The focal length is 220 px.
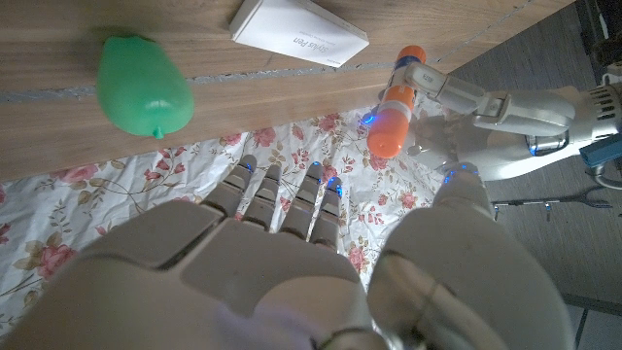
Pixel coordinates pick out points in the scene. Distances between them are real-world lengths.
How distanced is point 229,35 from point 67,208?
0.443m

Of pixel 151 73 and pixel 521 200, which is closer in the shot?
pixel 151 73

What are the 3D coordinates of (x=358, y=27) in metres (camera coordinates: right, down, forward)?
(0.058, -0.190, 0.290)

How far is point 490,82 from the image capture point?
1515 mm

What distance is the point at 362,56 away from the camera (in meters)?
0.379

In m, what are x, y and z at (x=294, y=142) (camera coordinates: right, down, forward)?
(-0.056, -0.104, 0.612)

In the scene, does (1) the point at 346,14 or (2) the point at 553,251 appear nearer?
(1) the point at 346,14

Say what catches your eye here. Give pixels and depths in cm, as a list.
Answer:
- green ball [144,87]: 17.0 cm
- white box [298,31]: 22.9 cm
- glue stick [396,97]: 16.6 cm
- orange cap [386,131]: 15.2 cm

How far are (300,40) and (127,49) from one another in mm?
159

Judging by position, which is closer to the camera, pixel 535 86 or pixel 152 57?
pixel 152 57

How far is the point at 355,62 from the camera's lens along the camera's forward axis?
39.1cm

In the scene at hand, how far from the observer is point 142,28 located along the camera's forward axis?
0.593 ft

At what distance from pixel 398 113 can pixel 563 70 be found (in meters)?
1.797

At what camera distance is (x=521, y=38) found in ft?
4.412

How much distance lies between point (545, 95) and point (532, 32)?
1772 millimetres

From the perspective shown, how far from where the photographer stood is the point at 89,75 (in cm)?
20.8

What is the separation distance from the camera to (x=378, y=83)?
552 millimetres

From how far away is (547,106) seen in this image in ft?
0.528
